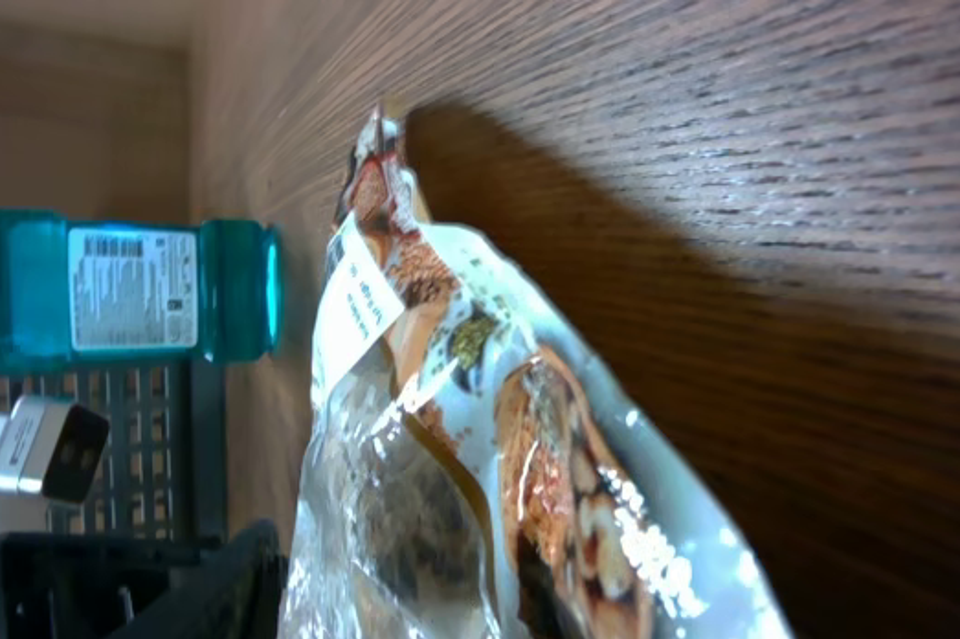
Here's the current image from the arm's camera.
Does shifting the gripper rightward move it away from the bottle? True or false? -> true
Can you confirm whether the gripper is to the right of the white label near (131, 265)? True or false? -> true
